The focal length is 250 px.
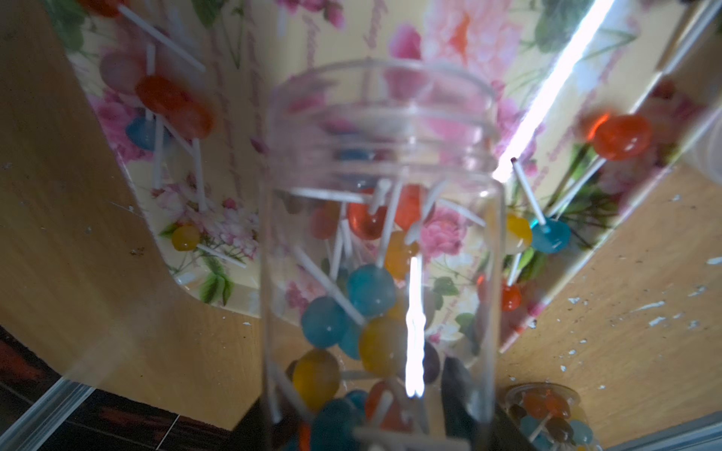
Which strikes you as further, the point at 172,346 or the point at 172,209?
the point at 172,346

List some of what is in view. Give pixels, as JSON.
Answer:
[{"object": "clear open jar", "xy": [379, 254]}]

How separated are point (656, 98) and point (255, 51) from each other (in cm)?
13.2

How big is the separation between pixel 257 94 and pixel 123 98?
61 mm

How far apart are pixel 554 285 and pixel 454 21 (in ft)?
0.367

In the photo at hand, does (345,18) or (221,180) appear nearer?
(345,18)

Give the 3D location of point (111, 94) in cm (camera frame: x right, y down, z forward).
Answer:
(-10.9, -5.3, 10.6)

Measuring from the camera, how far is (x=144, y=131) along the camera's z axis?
11.2cm

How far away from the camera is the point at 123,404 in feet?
1.607

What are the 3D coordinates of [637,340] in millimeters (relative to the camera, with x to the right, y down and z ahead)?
(159, 62, 150)

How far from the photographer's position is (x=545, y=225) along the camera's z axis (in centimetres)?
10.9

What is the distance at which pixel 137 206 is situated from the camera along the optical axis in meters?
0.149

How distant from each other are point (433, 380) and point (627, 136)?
9.3 cm

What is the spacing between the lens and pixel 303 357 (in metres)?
0.071

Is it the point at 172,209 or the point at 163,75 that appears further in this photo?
the point at 172,209

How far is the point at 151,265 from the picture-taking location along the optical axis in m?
0.180

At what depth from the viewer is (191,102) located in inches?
4.04

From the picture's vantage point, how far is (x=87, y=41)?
95mm
